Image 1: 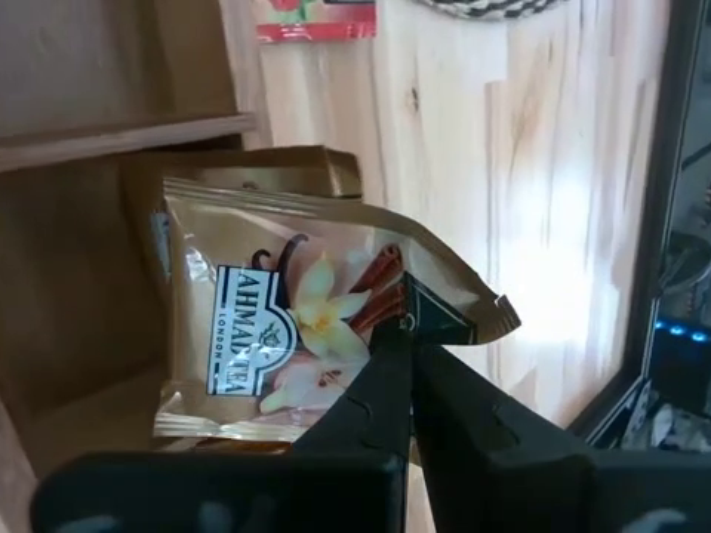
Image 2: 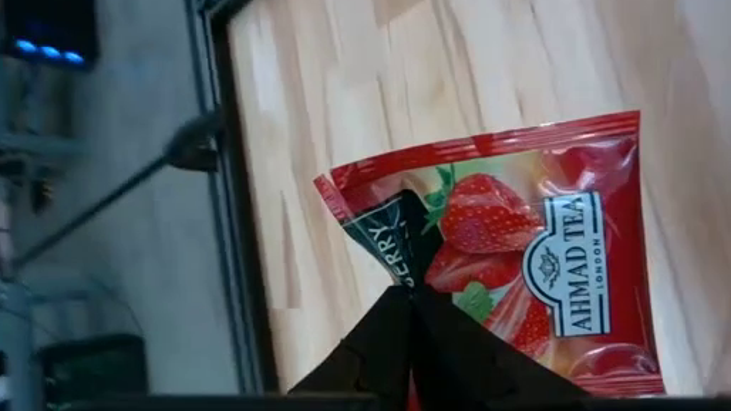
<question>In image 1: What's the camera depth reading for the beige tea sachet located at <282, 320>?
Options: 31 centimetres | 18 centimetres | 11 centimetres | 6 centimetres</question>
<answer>11 centimetres</answer>
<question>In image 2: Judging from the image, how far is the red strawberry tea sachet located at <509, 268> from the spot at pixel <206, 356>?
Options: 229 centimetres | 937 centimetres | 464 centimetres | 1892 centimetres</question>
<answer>229 centimetres</answer>
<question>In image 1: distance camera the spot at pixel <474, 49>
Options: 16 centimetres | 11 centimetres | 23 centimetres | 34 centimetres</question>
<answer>23 centimetres</answer>
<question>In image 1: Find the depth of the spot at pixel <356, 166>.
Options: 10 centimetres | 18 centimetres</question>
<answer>10 centimetres</answer>
